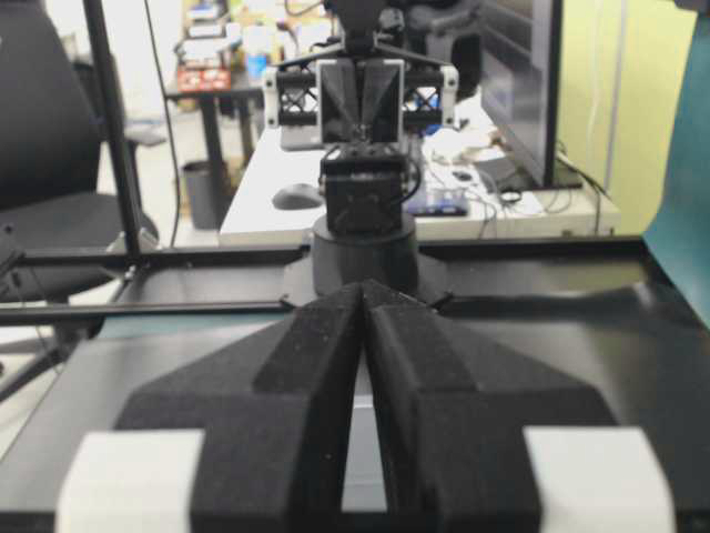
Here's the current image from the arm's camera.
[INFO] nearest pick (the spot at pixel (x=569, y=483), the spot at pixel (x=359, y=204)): the spot at pixel (x=569, y=483)
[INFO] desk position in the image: (x=533, y=223)
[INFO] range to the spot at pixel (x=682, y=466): 54.9 centimeters
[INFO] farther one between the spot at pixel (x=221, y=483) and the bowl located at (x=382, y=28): no bowl in view
